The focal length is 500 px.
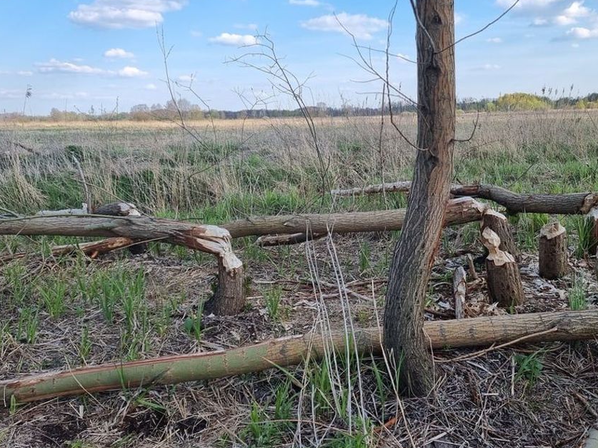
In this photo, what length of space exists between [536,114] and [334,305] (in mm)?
9579

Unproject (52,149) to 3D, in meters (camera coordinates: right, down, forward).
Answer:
(-4.65, -1.41, 9.71)

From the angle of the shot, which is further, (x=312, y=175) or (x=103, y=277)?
(x=312, y=175)

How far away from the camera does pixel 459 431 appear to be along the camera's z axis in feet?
6.71

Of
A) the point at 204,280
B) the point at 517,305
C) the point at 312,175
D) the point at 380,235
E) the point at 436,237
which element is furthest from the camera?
the point at 312,175

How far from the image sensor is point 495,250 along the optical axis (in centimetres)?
298

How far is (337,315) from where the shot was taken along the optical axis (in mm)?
2957

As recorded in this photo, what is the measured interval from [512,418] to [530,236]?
2.29 m

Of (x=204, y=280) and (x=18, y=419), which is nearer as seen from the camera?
(x=18, y=419)

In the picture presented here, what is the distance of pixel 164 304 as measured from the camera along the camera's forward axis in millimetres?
3116

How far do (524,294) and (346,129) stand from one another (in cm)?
710

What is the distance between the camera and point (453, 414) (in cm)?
213

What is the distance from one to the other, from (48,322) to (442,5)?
2780mm

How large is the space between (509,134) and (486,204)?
6.97 meters

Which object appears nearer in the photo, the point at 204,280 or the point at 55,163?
the point at 204,280

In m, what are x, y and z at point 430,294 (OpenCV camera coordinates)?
(0.86, 0.46, 3.20)

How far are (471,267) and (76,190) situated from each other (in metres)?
5.45

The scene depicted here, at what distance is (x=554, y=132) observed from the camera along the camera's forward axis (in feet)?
32.0

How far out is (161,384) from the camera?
7.71 feet

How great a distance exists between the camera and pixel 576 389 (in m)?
2.25

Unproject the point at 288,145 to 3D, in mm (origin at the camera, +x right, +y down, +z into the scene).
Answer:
(-144, -1166, 7488)

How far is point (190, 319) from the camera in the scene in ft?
9.37

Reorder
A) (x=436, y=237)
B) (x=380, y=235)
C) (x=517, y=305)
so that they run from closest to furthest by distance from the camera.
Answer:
(x=436, y=237) → (x=517, y=305) → (x=380, y=235)
